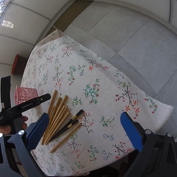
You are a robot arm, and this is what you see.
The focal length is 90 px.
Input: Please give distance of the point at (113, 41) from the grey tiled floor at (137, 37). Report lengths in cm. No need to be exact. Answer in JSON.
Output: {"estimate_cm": 15}
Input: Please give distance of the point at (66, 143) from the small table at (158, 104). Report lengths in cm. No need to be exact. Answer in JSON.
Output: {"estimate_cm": 27}
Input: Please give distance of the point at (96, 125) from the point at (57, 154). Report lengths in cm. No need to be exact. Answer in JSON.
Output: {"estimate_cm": 23}
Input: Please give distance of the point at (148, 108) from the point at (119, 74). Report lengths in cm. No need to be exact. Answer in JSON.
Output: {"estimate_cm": 11}
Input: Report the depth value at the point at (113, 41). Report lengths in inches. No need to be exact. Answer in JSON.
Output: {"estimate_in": 18}
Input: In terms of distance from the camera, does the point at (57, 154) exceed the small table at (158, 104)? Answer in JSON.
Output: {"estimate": true}
